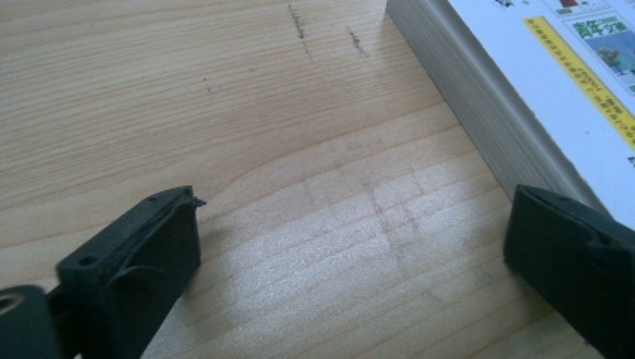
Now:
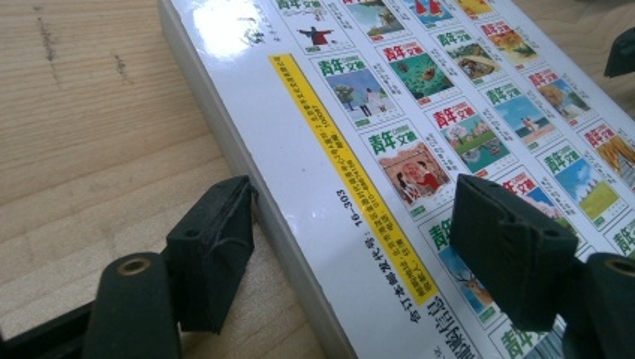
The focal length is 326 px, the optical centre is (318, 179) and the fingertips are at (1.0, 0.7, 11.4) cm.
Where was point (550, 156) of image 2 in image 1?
out of view
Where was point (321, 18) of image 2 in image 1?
out of view
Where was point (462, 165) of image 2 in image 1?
out of view
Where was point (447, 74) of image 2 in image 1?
out of view
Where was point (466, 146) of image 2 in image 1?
out of view
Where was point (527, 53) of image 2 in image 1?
out of view
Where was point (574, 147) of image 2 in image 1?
out of view
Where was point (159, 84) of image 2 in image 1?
[390, 57]
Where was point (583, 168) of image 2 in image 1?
out of view
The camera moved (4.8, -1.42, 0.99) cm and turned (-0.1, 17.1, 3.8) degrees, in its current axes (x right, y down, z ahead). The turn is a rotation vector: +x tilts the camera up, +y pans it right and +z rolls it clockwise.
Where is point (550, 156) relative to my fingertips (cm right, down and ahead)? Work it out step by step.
Match in image 1: out of view, so can't triangulate
Estimated depth ~ 13.6 cm
Right of the camera = (x - centre x) * depth / focal length = (550 - 318) * 13.6 / 326 = 9.7 cm
Down from the camera = (y - centre y) * depth / focal length = (156 - 179) * 13.6 / 326 = -1.0 cm
From the fingertips = (right, down, depth) - fingertips = (9.7, -1.0, 13.6) - (1.0, 0.7, 11.4) = (8.7, -1.7, 2.2) cm
Would the fingertips close on that exact spot? no
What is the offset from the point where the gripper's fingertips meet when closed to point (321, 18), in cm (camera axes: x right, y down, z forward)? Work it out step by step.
Match in image 1: out of view, so can't triangulate
Estimated depth ~ 13.6 cm
Right of the camera = (x - centre x) * depth / focal length = (321 - 318) * 13.6 / 326 = 0.1 cm
Down from the camera = (y - centre y) * depth / focal length = (18 - 179) * 13.6 / 326 = -6.7 cm
From the fingertips = (right, down, depth) - fingertips = (0.1, -6.7, 13.6) - (1.0, 0.7, 11.4) = (-0.9, -7.4, 2.2) cm
Would the fingertips close on that exact spot? no
